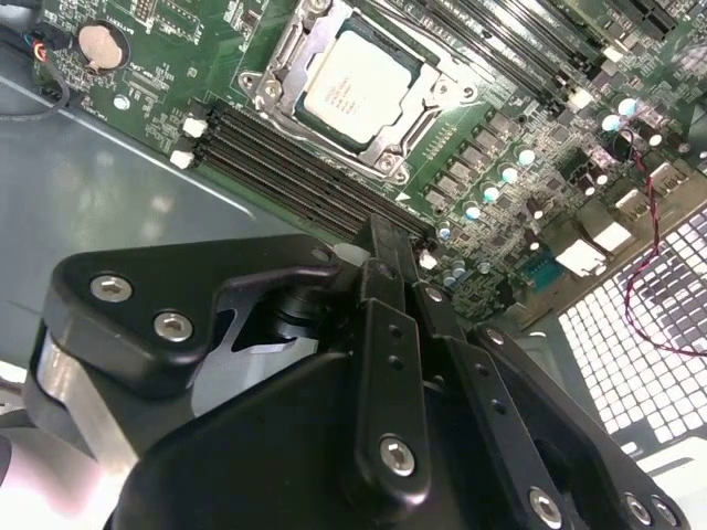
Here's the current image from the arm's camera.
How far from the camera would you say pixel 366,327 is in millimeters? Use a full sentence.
The camera sees pixel 366,327 at a depth of 89 mm.
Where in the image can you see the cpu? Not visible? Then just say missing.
354,88
